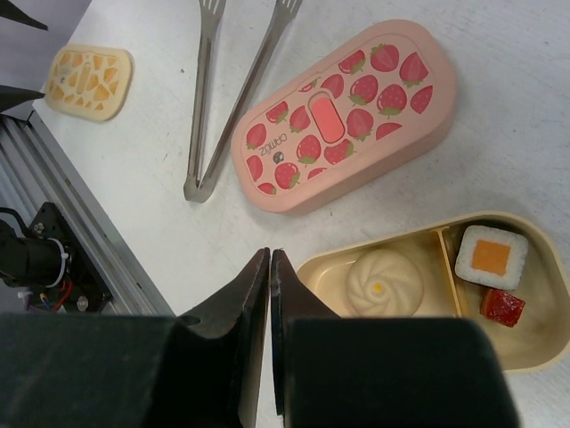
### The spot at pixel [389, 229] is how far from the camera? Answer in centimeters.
29.8 centimeters.

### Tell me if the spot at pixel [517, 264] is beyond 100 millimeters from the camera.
Yes.

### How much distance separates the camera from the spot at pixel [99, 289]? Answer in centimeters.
44.2 centimeters.

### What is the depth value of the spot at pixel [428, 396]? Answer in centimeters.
3.0 centimeters.

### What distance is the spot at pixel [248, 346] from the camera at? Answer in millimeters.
64 millimeters.

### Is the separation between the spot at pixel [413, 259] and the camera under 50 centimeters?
Yes.

